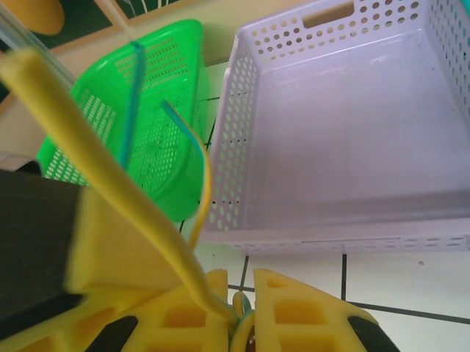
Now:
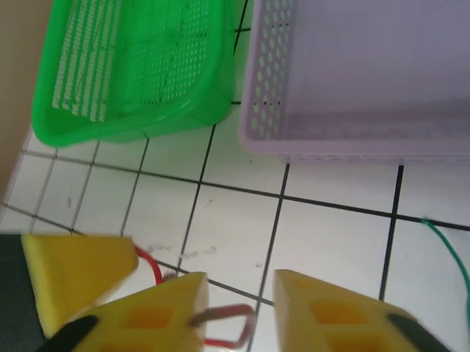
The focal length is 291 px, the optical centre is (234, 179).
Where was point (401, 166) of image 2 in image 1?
[344, 254]
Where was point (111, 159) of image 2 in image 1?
hidden
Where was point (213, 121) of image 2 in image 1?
[182, 217]
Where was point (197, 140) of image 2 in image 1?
hidden
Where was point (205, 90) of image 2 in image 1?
[171, 189]
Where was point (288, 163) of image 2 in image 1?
[247, 255]
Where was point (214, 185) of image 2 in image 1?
hidden
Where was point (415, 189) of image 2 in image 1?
[358, 276]
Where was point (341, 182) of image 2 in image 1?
[294, 271]
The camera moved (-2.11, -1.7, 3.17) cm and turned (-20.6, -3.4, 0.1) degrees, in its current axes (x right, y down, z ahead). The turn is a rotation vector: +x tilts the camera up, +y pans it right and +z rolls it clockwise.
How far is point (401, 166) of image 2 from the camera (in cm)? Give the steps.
Same point in image 1: (344, 254)
Lens distortion: small
Without the rotation = (344, 254) rotated by (20.6, 3.4, -0.1) degrees = (361, 148)
Disparity in x = 361 - 401 = -40 px
Pixels from centre = 361 - 234 = 127 px
Depth = (focal length * move right - pixels from centre * move ahead) / disparity = (291 * (-2.11) - 127 * 3.17) / (-40) = (-614.01 - 402.59) / (-40) = -1016.6 / (-40) = 25.4 cm
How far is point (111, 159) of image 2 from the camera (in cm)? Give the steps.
Same point in image 1: hidden, so can't triangulate
Estimated depth ≈ 41.4 cm
